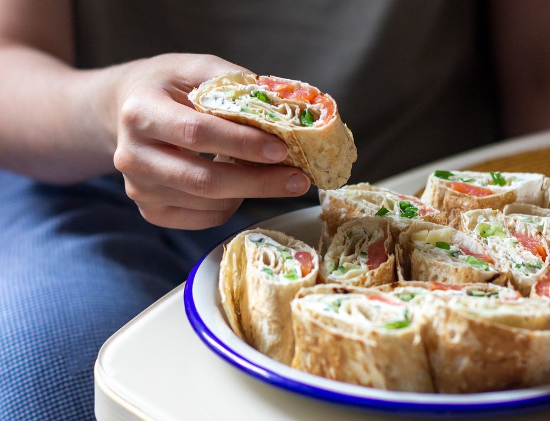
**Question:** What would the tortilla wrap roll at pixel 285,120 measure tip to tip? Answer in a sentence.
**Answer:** Lengthwise, the tortilla wrap roll at pixel 285,120 comes in at around 7.3 centimeters.

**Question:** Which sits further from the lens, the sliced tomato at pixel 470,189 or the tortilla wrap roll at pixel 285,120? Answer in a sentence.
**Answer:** Out of the tortilla wrap roll at pixel 285,120 and the sliced tomato at pixel 470,189, the one further from the camera is the sliced tomato.

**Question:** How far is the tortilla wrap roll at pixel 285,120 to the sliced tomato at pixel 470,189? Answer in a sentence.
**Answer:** The real-world distance between the tortilla wrap roll at pixel 285,120 and the sliced tomato at pixel 470,189 is approximately 11.9 centimeters.

